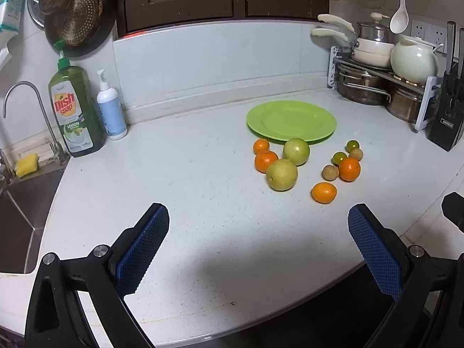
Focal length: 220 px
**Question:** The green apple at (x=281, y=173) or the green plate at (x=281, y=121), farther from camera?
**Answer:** the green plate

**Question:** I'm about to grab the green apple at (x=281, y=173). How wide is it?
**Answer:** about 4.9 centimeters

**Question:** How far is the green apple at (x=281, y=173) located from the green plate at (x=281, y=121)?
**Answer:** about 24.5 centimeters

